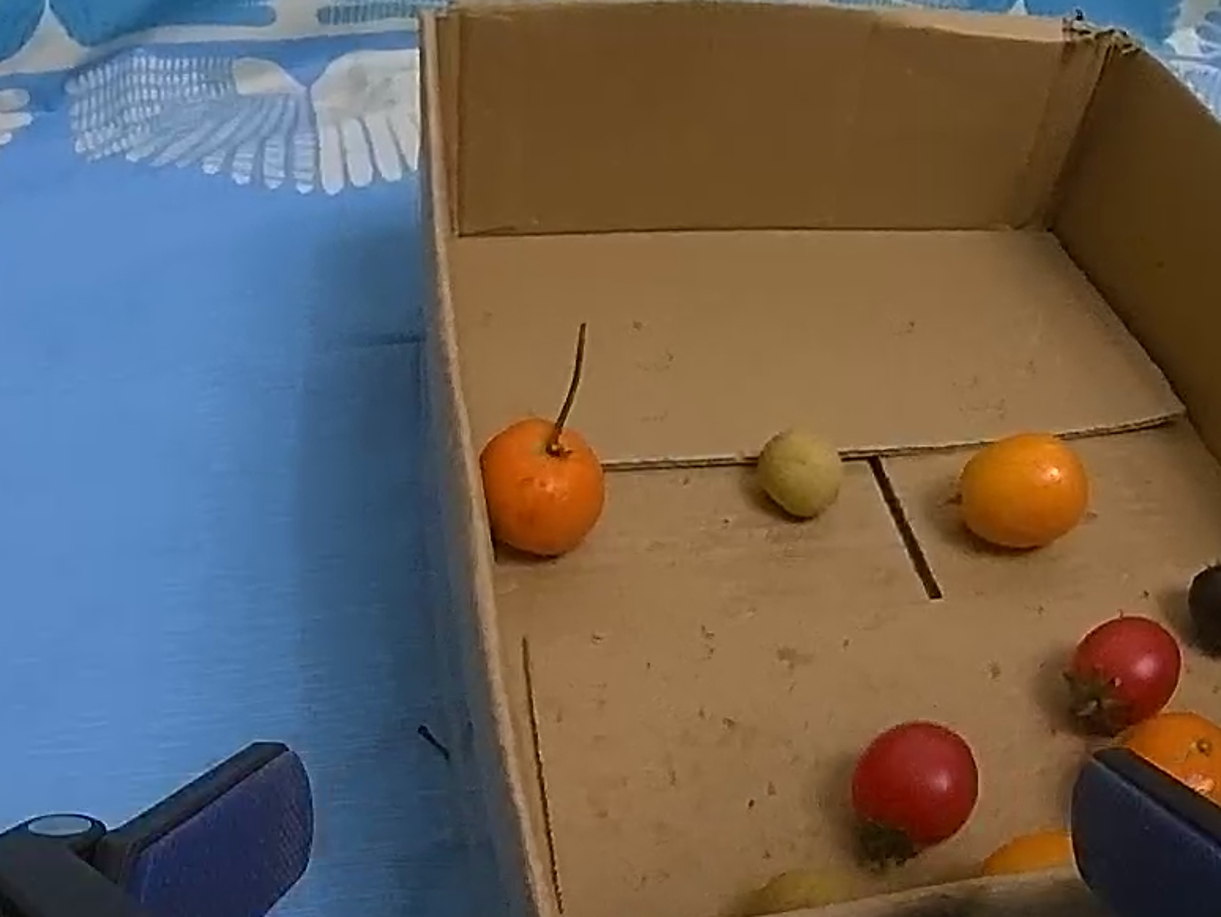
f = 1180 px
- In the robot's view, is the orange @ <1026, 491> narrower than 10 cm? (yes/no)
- yes
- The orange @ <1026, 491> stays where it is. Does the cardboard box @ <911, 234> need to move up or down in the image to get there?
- down
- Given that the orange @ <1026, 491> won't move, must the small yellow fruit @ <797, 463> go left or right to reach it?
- right
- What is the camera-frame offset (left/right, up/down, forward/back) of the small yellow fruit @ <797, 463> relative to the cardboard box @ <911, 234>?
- 6.0 cm left, 9.9 cm down and 12.7 cm back
